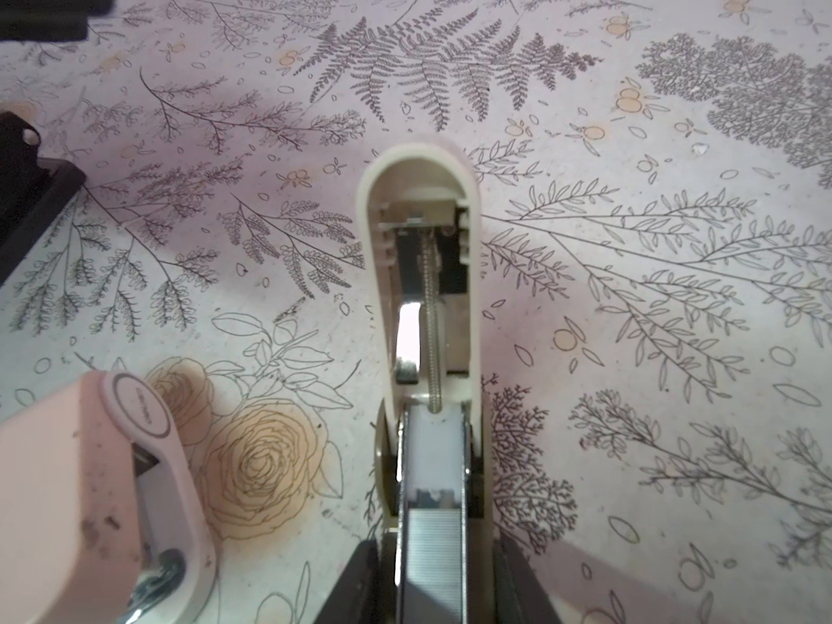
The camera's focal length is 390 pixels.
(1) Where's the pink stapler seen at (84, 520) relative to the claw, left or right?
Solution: left
